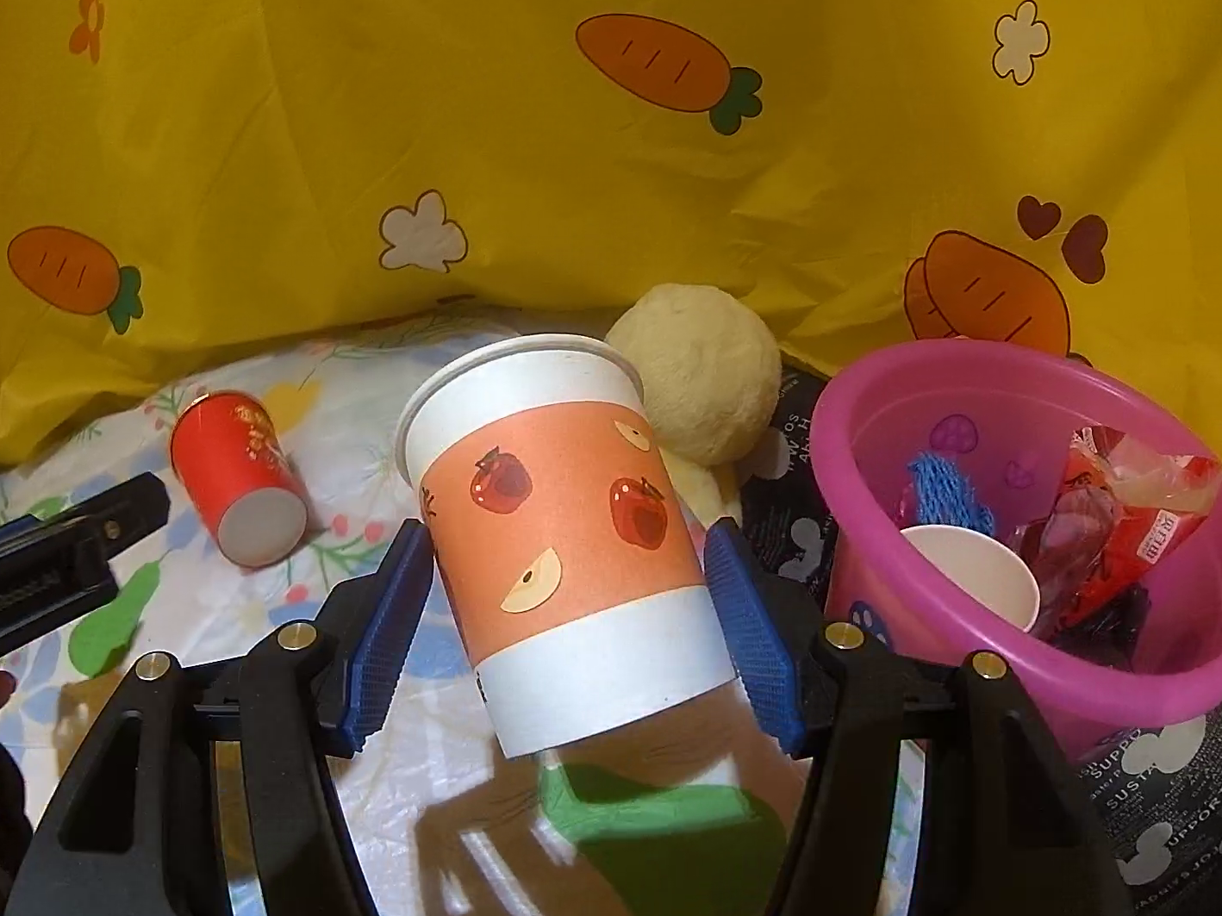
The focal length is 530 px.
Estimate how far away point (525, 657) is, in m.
0.088
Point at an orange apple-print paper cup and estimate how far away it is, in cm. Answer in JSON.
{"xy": [588, 622], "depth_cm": 8.8}
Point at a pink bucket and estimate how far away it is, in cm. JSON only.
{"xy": [1004, 408], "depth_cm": 23.1}
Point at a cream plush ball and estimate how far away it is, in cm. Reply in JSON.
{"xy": [707, 358], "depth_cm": 35.1}
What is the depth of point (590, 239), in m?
0.423
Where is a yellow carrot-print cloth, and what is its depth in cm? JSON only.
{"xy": [219, 97], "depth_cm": 24.3}
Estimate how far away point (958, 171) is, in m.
0.299
